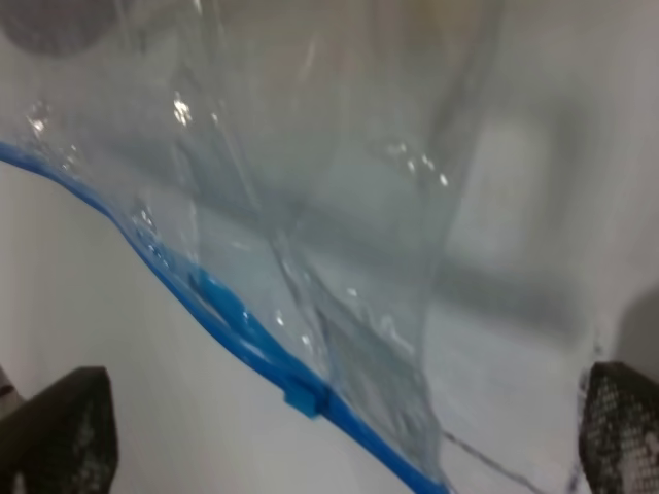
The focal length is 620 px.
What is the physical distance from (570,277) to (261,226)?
122 mm

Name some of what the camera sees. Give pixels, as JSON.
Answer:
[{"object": "small blue slider", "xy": [307, 395]}]

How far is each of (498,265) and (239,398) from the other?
5.92 inches

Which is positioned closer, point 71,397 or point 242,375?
point 71,397

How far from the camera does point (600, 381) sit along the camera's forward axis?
11.3cm

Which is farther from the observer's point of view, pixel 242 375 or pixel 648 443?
pixel 242 375

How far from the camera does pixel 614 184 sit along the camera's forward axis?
13.5 centimetres

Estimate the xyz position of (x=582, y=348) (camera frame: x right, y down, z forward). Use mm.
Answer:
(60, 23, 147)

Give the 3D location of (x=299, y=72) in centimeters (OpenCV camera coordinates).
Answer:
(-0.9, -5.9, 20.5)

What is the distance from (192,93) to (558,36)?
0.521 ft

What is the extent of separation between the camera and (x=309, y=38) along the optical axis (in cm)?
19.9

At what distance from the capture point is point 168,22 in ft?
0.848

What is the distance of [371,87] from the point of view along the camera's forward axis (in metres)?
0.183

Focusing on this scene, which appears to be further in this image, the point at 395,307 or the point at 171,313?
the point at 171,313

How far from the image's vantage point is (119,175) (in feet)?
1.030

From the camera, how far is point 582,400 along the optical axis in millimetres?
149

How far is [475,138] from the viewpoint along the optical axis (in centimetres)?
15.9

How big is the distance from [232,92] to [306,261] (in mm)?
72
